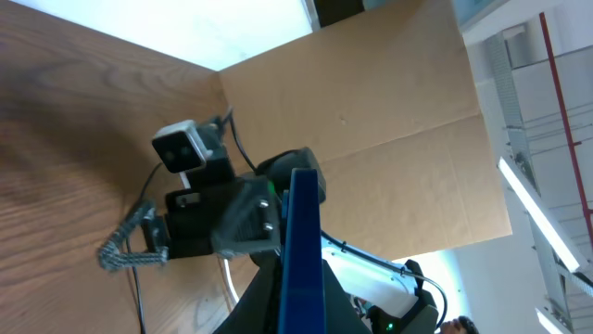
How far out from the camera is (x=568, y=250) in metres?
2.462

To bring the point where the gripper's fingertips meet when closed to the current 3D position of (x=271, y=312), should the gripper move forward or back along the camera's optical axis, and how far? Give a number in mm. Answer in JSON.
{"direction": "back", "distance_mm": 26}

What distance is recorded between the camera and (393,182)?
3.288ft

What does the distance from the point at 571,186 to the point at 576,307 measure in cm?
124.4

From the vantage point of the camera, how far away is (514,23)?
8.578 ft

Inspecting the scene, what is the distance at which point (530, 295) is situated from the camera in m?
3.336

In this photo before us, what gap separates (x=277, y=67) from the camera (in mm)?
998

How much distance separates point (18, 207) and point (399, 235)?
0.980 m

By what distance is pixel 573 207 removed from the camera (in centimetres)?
276.9

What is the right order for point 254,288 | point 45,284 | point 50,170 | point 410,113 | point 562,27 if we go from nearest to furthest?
point 254,288 → point 45,284 → point 50,170 → point 410,113 → point 562,27

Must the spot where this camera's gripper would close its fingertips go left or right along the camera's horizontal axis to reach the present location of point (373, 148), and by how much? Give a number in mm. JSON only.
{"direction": "right", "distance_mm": 247}

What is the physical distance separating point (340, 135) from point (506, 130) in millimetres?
2998

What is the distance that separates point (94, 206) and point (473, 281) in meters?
3.967

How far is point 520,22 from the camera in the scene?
2.627m

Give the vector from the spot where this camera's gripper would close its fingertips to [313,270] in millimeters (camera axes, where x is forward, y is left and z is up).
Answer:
(-25, -4, 10)

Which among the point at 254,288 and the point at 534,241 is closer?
the point at 254,288

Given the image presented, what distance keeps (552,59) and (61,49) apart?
131.00 inches

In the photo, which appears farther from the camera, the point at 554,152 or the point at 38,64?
the point at 554,152

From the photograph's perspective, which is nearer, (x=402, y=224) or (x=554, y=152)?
(x=402, y=224)

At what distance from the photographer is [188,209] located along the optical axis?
1.019ft

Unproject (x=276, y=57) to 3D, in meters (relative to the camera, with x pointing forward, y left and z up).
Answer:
(0.992, 0.074, 0.364)

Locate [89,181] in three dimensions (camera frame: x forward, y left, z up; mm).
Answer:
(429, 302, -20)

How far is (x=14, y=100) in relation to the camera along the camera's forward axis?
36.1cm

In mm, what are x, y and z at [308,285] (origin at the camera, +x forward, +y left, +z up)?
(67, -2, -26)

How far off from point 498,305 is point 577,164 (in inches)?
70.33

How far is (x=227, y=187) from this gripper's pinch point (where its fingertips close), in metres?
0.201

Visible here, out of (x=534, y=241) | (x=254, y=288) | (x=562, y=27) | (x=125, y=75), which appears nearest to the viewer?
(x=254, y=288)
